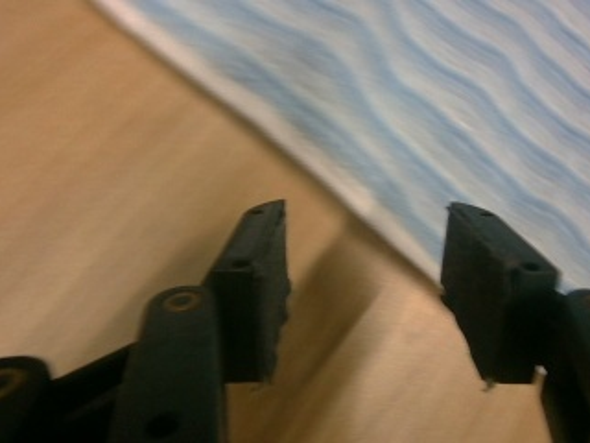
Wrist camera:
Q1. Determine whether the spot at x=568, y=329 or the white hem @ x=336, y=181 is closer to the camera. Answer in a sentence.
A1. Between the spot at x=568, y=329 and the white hem @ x=336, y=181, the one more in the foreground is the spot at x=568, y=329.

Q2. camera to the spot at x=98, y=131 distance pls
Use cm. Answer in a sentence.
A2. The camera is separated from the spot at x=98, y=131 by 14.3 cm.

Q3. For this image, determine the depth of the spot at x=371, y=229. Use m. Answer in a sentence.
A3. From the viewpoint of this photo, the spot at x=371, y=229 is 0.141 m away.

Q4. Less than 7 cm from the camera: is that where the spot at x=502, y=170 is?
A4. nope

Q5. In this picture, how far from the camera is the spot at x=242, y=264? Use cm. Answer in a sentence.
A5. The camera is separated from the spot at x=242, y=264 by 7.8 cm.

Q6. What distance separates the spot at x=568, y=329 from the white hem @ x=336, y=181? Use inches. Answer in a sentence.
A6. The segment joining the spot at x=568, y=329 and the white hem @ x=336, y=181 has a length of 3.6 in.

